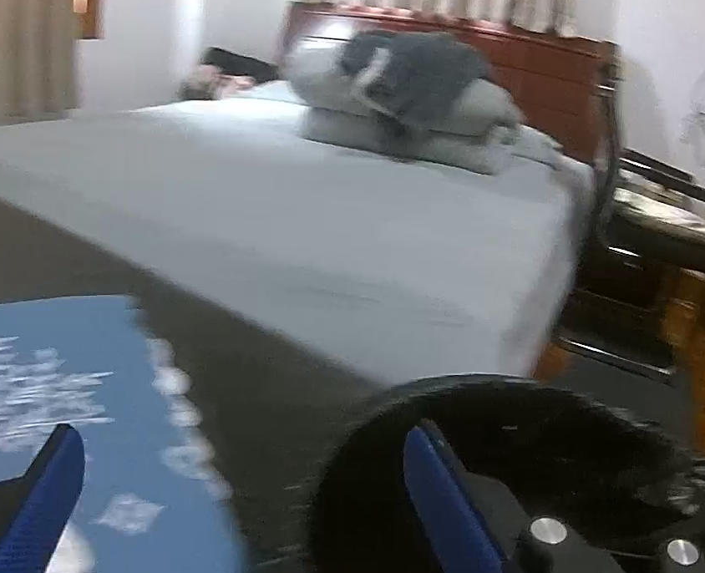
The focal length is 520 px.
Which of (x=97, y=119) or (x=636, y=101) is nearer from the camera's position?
(x=97, y=119)

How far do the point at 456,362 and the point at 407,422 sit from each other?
0.701 feet

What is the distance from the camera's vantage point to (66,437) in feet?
0.32

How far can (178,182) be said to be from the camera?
986 mm

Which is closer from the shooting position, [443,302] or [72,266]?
[443,302]

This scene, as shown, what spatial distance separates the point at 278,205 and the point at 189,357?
14.49 inches

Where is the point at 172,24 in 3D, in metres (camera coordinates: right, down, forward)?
(-0.945, -1.490, 2.483)

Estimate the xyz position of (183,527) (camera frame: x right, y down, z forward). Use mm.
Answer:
(-90, 137, 254)

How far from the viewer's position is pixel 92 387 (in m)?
0.34

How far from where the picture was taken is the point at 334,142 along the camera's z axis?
163.7 cm

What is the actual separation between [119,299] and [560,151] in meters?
2.11

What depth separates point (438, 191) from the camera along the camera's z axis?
3.941 ft

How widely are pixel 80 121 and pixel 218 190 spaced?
35.47 inches

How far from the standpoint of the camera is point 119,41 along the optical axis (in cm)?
221.3

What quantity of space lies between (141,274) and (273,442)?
0.30m

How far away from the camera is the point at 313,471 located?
287 mm

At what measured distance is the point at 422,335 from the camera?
590 millimetres

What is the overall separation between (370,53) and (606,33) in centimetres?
131.8

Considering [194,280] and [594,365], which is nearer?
[194,280]

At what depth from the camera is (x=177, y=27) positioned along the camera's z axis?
252.6cm

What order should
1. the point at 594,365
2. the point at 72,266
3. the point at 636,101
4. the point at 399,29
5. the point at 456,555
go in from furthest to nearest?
the point at 399,29 → the point at 636,101 → the point at 594,365 → the point at 72,266 → the point at 456,555

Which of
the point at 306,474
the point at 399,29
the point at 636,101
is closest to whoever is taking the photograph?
the point at 306,474

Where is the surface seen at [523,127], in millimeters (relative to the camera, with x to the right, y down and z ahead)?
(739, -652, 2000)
